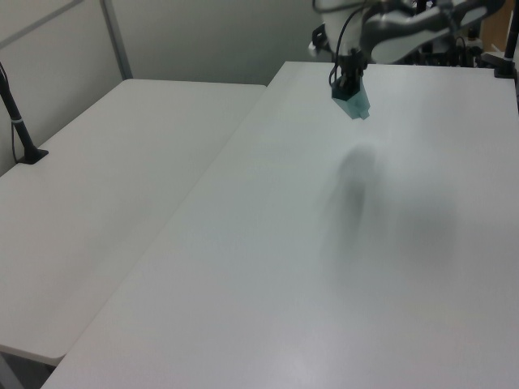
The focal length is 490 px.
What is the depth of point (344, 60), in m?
1.115
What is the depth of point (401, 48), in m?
0.924
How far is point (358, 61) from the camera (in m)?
1.118
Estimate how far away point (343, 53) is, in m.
1.081
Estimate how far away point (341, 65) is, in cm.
113.8
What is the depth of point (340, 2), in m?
0.949
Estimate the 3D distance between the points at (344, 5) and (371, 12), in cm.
5.3
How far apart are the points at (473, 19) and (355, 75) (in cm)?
33.9
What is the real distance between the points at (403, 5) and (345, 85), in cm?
26.6
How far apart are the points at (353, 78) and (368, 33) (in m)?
0.269
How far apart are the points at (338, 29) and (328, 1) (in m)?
0.076
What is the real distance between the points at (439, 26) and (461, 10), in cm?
4.3
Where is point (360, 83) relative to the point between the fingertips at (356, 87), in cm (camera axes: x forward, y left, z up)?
-1.7, -0.7, 0.7
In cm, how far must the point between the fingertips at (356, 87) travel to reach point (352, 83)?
6.1
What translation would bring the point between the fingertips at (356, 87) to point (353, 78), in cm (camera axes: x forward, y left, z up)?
-6.6, 2.1, 0.7
